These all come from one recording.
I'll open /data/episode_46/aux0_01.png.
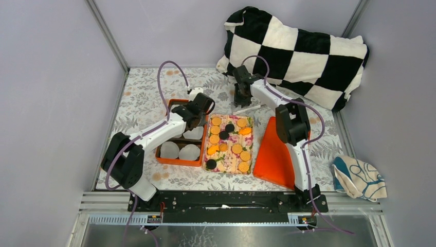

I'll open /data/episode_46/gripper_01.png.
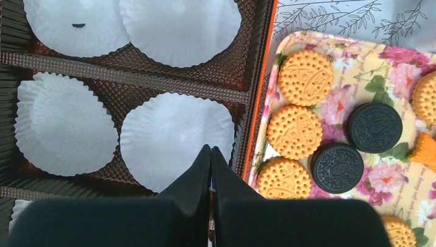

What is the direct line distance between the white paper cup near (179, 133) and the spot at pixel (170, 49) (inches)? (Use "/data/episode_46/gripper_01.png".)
2.9 in

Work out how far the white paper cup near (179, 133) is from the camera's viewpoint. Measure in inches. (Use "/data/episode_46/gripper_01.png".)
9.4 in

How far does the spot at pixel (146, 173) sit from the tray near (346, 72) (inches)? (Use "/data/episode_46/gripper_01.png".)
7.9 in

